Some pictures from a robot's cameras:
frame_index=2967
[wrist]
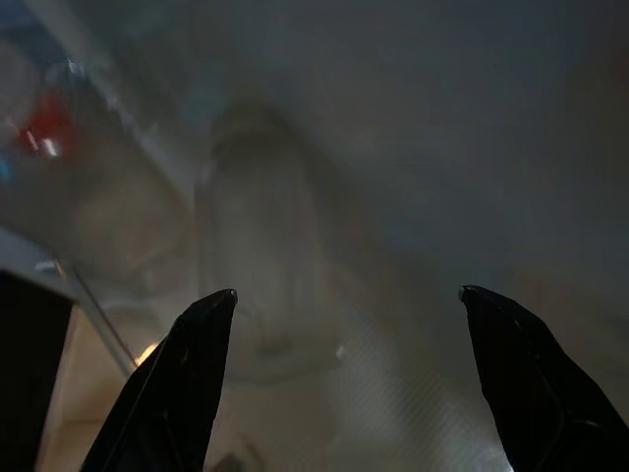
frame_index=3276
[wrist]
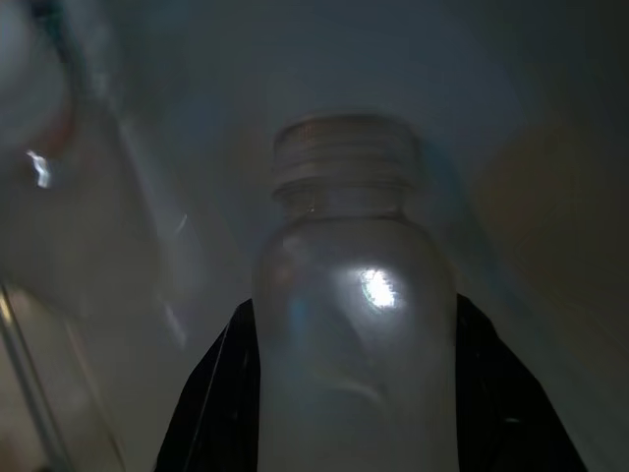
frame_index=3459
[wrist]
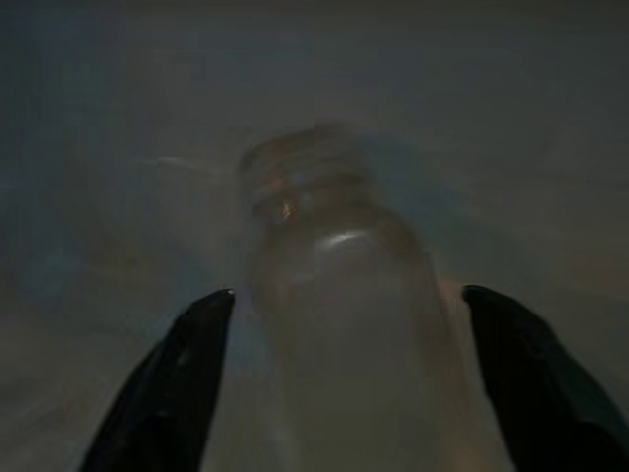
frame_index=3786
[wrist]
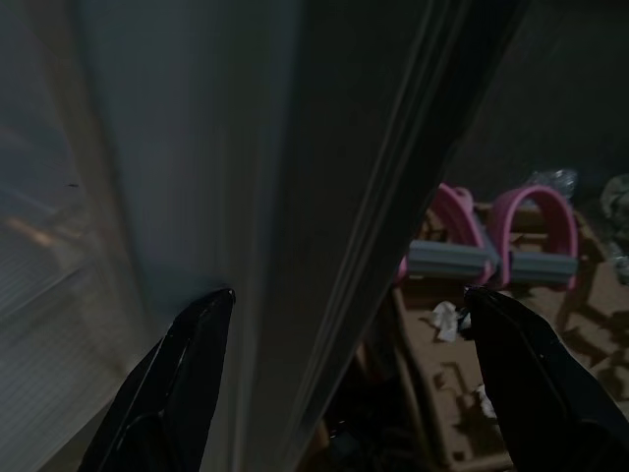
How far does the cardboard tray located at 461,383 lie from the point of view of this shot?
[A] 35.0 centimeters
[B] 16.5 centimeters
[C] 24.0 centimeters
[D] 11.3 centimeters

A

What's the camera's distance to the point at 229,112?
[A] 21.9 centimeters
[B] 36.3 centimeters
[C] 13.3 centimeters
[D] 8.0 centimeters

D

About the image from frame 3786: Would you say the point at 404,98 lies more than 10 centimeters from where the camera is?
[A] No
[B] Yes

A

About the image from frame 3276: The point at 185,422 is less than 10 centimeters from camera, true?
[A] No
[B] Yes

B

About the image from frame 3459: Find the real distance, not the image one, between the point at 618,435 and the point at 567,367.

1.4 centimeters

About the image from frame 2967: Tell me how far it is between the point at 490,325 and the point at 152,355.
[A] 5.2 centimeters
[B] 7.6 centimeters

B

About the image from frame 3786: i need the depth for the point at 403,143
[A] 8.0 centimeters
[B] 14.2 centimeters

A

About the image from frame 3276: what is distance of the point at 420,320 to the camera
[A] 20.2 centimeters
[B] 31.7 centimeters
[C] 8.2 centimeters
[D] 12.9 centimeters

C

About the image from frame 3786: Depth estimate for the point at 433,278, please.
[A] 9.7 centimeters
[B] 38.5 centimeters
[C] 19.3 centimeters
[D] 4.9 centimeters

B

